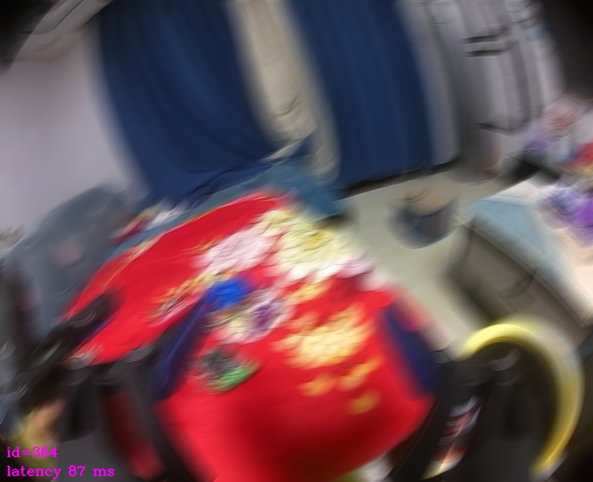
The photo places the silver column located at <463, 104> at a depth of 129 cm.
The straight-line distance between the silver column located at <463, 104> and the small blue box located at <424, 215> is 136 cm.
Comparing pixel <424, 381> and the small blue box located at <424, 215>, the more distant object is the small blue box located at <424, 215>.
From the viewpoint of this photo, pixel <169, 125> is 131 cm away.
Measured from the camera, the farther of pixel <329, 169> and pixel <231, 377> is pixel <329, 169>.
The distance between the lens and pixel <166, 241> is 60 cm.
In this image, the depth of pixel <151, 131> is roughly 128 cm.
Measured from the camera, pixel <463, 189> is 153 cm away.
